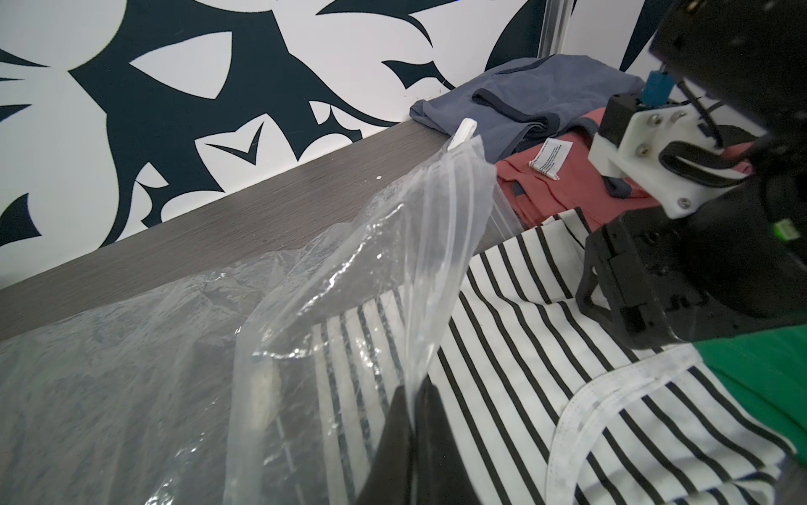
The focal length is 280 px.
alignment move for the striped cloth at column 581, row 419? Tell me briefly. -> Just 112 millimeters right and 91 millimeters down.
How far should I advance the hand so its fingertips are level with the striped cloth at column 581, row 419? Tell me briefly. -> Around 54 millimeters to go.
